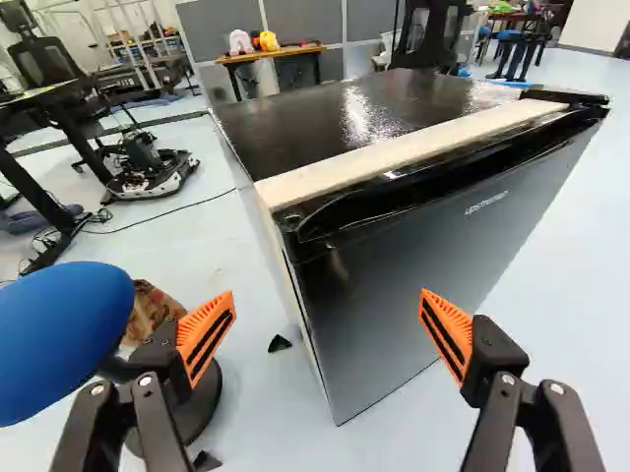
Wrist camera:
pixel [222, 77] vs pixel [78, 449] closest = pixel [78, 449]
pixel [575, 147] z distance from camera (m) = 0.29
distance camera to pixel [343, 354] (m) = 0.35
camera-to-pixel [179, 192] distance (m) = 1.82
